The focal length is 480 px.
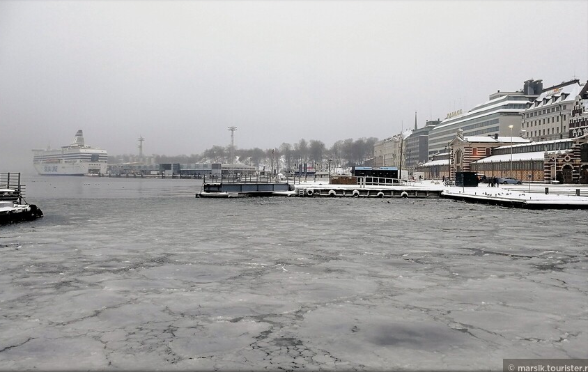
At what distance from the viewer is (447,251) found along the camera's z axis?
23.9 metres

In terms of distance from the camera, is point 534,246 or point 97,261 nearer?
point 97,261

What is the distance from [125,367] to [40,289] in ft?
26.3

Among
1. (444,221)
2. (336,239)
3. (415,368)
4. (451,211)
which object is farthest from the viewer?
(451,211)

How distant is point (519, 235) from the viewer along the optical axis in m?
30.1

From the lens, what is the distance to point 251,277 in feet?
57.5

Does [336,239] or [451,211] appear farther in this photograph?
[451,211]

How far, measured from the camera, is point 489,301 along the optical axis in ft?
46.5

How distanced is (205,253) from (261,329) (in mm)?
11932

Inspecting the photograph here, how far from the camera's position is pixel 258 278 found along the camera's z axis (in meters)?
17.4

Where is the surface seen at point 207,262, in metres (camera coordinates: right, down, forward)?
(-3.70, 3.31, 20.55)

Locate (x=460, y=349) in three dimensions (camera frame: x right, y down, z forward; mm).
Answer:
(3568, 3495, 10244)

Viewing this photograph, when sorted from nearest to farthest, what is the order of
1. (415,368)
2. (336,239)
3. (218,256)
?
(415,368), (218,256), (336,239)

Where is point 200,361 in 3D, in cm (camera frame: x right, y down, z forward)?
(-188, 352, 963)

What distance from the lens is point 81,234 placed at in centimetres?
3101

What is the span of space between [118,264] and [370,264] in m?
10.6

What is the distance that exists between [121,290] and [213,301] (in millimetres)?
3538

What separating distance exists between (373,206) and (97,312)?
47.9 m

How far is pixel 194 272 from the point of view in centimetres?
1862

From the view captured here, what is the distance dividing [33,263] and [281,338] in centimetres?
1421

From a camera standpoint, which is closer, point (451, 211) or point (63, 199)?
point (451, 211)

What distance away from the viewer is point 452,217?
43.6 meters

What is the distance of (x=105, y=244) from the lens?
26.0 meters
